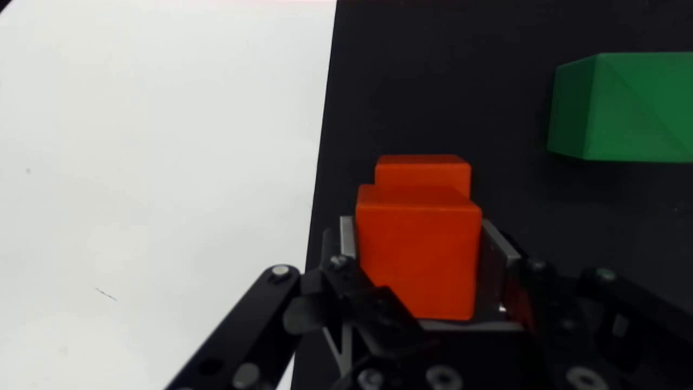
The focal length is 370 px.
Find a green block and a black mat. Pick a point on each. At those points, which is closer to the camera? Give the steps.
Green block: at (639, 108), depth ≈ 17.3 cm
Black mat: at (433, 82), depth ≈ 23.3 cm
Compare the depths: 17.3 < 23.3
Closer to the camera: green block
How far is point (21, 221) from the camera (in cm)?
30.3
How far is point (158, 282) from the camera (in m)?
0.29
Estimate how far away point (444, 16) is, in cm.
22.4
